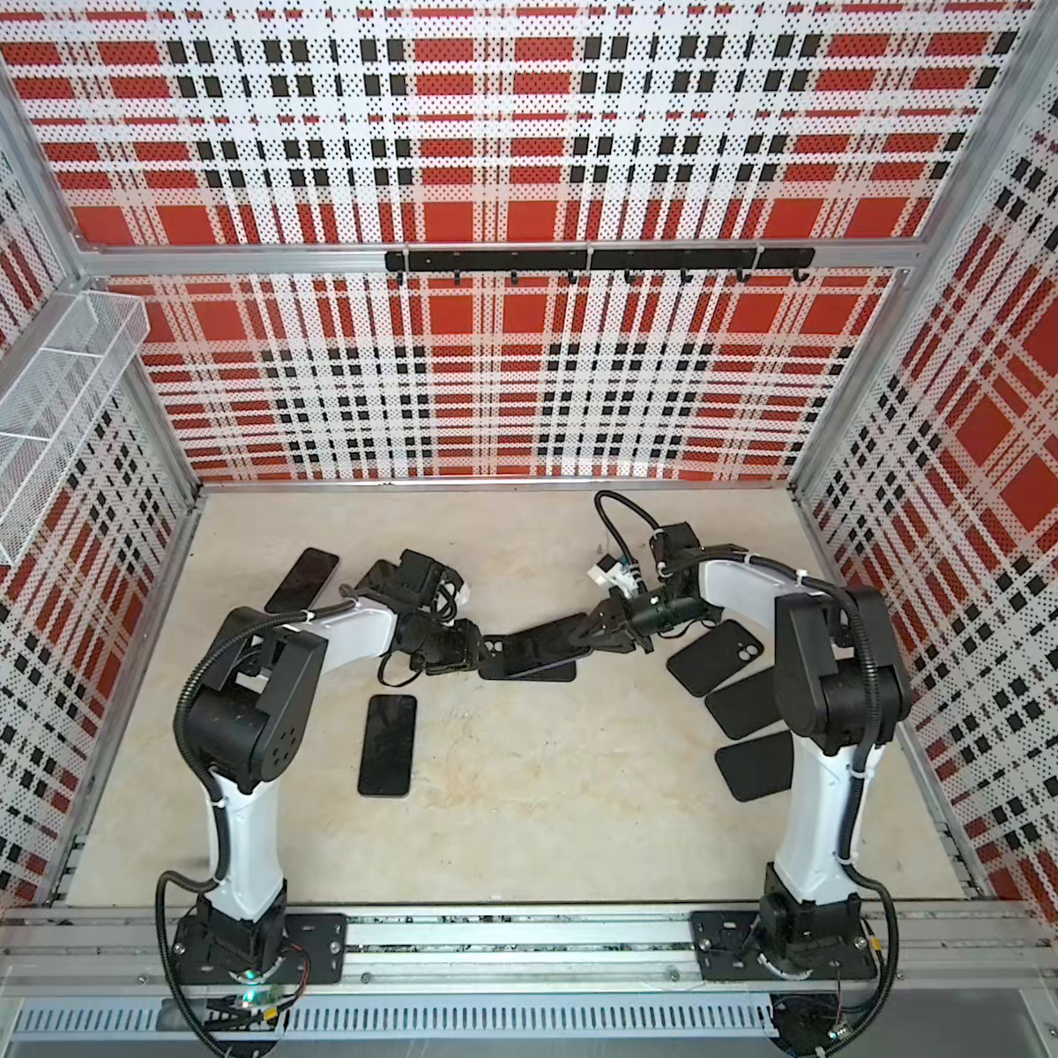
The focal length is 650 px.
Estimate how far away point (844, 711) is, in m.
0.55
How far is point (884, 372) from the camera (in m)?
1.03
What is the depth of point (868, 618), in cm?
57.5
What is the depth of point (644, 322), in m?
1.02
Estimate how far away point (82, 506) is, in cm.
95.2
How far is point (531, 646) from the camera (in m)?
1.10
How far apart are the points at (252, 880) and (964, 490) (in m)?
0.99
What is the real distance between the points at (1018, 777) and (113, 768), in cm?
117.4
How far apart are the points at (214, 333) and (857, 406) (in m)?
1.06
